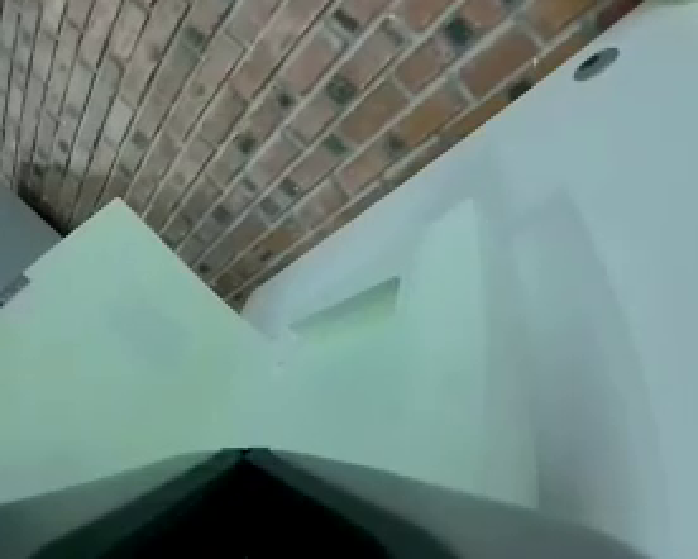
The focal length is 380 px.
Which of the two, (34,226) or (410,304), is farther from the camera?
(34,226)

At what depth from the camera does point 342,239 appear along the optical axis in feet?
2.120

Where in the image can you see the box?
(115,352)

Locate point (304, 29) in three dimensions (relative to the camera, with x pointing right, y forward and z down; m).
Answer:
(-0.047, 0.485, -0.357)

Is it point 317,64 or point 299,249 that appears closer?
point 317,64

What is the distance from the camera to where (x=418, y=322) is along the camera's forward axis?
0.231 m

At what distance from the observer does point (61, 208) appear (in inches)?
33.66

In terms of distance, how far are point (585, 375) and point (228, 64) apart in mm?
601

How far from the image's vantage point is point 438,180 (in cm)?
50.8

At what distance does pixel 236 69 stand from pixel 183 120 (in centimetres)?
15.4

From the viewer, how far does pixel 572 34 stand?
42.7cm

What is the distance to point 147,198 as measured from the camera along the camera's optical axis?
763 mm

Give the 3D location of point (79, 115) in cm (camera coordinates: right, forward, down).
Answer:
(-56.0, 64.0, -36.0)

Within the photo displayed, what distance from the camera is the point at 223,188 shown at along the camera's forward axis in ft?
2.306

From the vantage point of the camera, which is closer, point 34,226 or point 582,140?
point 582,140

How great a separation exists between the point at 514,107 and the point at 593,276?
327 millimetres

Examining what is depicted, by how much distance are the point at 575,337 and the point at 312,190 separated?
523mm

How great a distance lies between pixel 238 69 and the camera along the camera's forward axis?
538mm
